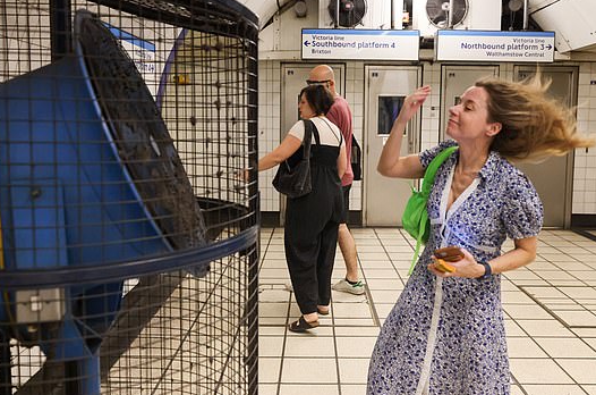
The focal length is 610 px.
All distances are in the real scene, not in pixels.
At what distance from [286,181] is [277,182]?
80 millimetres

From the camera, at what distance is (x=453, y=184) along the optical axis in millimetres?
1951

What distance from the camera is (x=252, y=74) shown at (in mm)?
1442

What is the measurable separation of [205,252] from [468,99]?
3.59 ft

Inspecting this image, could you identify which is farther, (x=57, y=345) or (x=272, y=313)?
(x=272, y=313)

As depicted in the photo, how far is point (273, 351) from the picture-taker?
357cm

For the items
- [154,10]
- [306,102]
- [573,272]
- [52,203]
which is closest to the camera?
[52,203]

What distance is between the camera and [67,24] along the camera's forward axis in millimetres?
1366

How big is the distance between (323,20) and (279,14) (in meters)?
0.69

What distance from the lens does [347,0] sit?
7.25 meters

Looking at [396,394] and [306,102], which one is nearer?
[396,394]

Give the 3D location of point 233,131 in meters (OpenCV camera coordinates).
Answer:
(-0.16, -0.16, 1.49)

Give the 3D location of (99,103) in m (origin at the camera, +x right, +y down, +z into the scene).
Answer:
(-0.33, -0.16, 1.02)

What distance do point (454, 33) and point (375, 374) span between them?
500cm

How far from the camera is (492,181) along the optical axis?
1834 millimetres

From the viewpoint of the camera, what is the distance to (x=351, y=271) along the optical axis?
4641 millimetres

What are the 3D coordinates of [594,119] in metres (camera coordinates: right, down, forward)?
(3.86, -1.01, 7.80)

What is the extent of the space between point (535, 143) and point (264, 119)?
6137mm

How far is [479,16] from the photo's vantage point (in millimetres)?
7158

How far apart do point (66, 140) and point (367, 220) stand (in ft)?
23.0

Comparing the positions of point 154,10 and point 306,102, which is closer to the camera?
point 154,10

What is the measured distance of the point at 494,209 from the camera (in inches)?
72.0

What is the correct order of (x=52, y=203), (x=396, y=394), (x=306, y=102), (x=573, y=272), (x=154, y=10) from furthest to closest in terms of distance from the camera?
(x=573, y=272), (x=306, y=102), (x=396, y=394), (x=154, y=10), (x=52, y=203)
